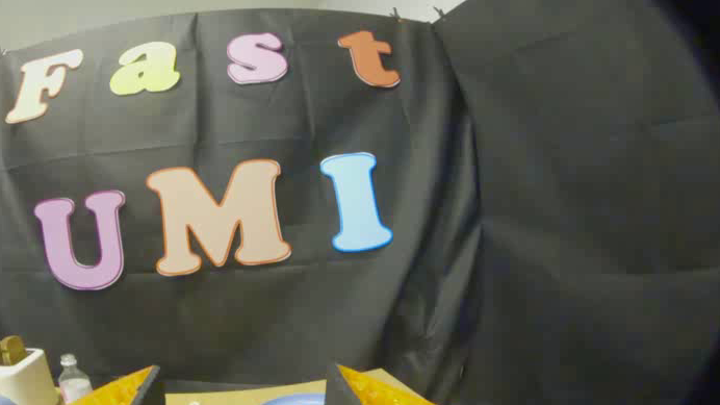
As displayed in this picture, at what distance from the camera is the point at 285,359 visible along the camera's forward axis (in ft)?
2.58

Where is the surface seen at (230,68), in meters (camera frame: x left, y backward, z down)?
(0.364, -0.930, -0.490)

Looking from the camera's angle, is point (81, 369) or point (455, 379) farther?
point (455, 379)

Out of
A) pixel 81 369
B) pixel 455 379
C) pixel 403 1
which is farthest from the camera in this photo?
pixel 403 1

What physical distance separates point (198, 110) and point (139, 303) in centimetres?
64.9

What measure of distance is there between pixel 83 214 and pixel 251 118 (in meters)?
0.58

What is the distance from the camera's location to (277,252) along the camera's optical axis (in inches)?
33.42

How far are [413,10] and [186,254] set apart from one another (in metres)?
1.34

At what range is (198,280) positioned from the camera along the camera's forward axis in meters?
0.78

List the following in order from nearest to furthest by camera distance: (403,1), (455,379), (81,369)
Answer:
(81,369)
(455,379)
(403,1)

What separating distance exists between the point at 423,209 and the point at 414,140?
0.785ft

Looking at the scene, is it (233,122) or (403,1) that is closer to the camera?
(233,122)

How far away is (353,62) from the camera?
1029mm

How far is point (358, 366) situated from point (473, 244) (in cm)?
49.6

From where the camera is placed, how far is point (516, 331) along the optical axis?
804mm

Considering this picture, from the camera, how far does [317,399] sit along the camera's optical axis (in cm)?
57.3

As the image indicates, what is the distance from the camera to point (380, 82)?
1.04m

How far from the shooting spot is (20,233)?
0.60m

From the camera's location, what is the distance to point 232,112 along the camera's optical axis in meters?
0.90

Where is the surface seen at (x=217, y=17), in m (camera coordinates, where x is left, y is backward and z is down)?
(0.424, -0.962, -0.770)

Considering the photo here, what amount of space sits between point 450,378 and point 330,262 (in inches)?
21.90

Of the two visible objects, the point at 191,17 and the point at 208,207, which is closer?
the point at 208,207

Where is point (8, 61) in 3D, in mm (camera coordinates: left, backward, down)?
(1198, -641, -696)
